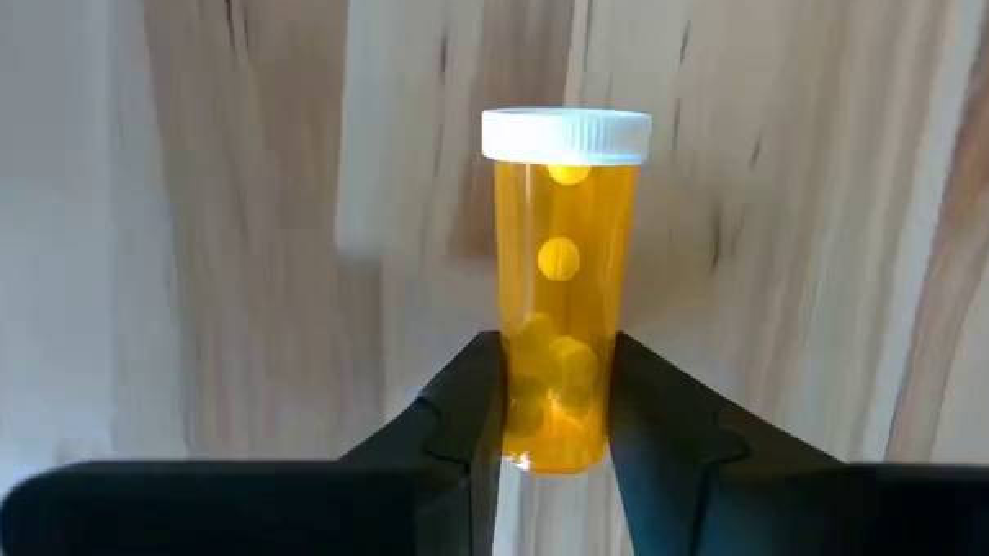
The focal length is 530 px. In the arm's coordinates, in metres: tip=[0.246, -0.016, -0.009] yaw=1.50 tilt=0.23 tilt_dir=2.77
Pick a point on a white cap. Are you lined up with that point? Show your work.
White cap: pixel (530, 136)
Where the gripper would land: (562, 358)
Offset right in the picture ≈ -0.008 m
Offset up in the picture ≈ 0.043 m
Picture right, in the arm's axes = (cos(yaw), sin(yaw)) = (cos(1.50), sin(1.50)) = (0.071, 0.997)
Picture up, in the arm's axes = (-sin(yaw), cos(yaw)) = (-0.997, 0.071)
Move = offset right * picture right + offset up * picture up = -0.008 * (0.071, 0.997) + 0.043 * (-0.997, 0.071) = (-0.043, -0.005) m
New position = tip + move = (0.246, -0.016) + (-0.043, -0.005) = (0.203, -0.021) m
Distance to move = sqrt((-0.043)^2 + (-0.005)^2) = 0.043 m
Lined up (within 0.02 m)? 0.043 >= 0.02, so no
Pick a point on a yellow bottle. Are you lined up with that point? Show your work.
Yellow bottle: pixel (569, 152)
Where the gripper would land: (562, 358)
Offset right in the picture ≈ -0.002 m
Offset up in the picture ≈ 0.040 m
Picture right, in the arm's axes = (cos(yaw), sin(yaw)) = (cos(1.50), sin(1.50)) = (0.071, 0.997)
Picture up, in the arm's axes = (-sin(yaw), cos(yaw)) = (-0.997, 0.071)
Move = offset right * picture right + offset up * picture up = -0.002 * (0.071, 0.997) + 0.040 * (-0.997, 0.071) = (-0.040, 0.001) m
New position = tip + move = (0.246, -0.016) + (-0.040, 0.001) = (0.206, -0.015) m
Distance to move = sqrt((-0.040)^2 + 0.001^2) = 0.040 m
Lined up (within 0.02 m)? 0.040 >= 0.02, so no
